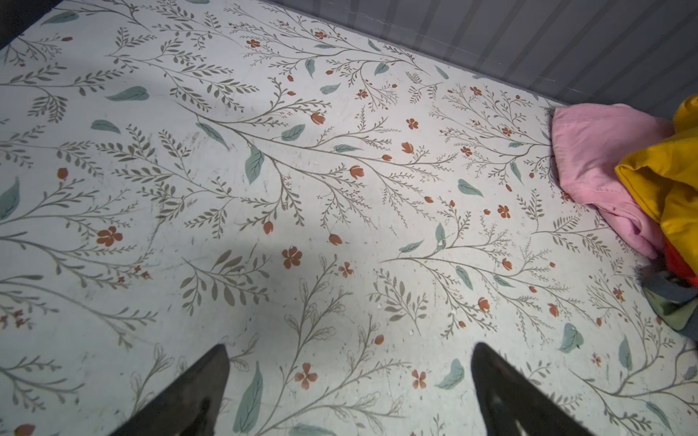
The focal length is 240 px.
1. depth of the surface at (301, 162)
24 centimetres.
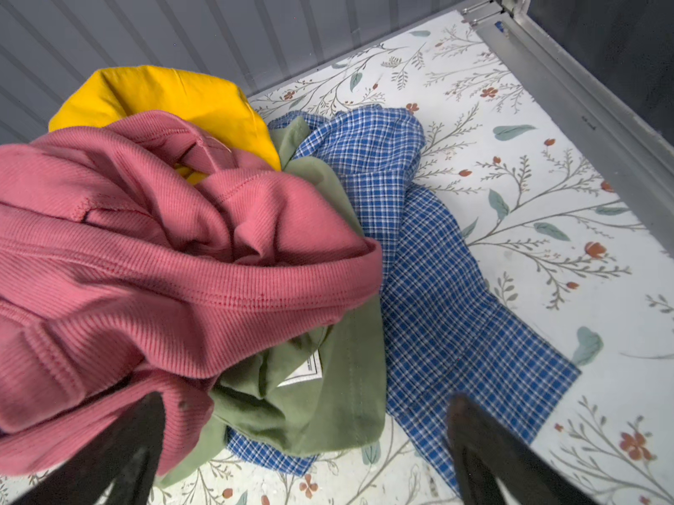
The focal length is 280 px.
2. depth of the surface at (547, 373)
19 centimetres.
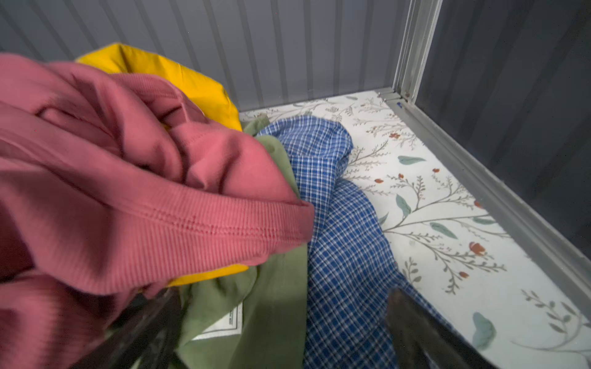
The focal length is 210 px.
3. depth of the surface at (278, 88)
45 centimetres.
